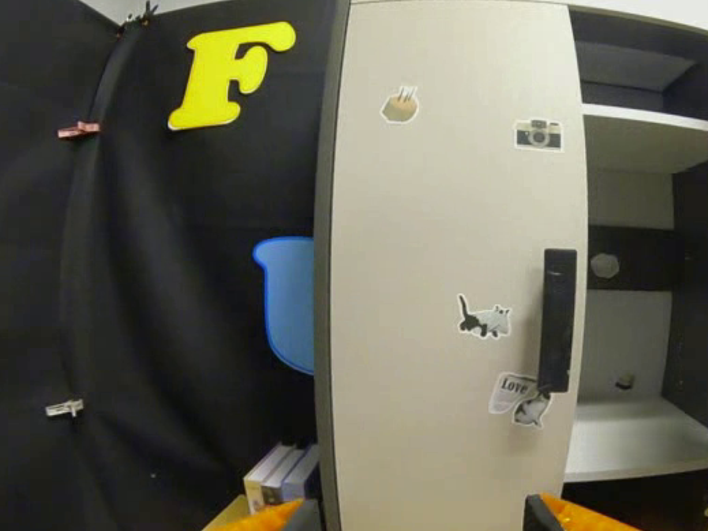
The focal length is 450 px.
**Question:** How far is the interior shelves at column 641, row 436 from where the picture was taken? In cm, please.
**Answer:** It's roughly 46.7 centimeters from the lens.

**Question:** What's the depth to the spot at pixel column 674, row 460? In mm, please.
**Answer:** I'd say 371 millimeters.

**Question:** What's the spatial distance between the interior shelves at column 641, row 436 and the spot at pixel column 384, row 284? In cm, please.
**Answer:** Roughly 44.3 centimeters.

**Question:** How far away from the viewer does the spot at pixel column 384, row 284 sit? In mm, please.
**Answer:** Maybe 430 millimeters.

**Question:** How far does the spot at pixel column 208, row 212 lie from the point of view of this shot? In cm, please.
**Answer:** The camera is 90.4 centimeters from the spot at pixel column 208, row 212.

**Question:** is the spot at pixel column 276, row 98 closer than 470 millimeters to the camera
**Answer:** No.

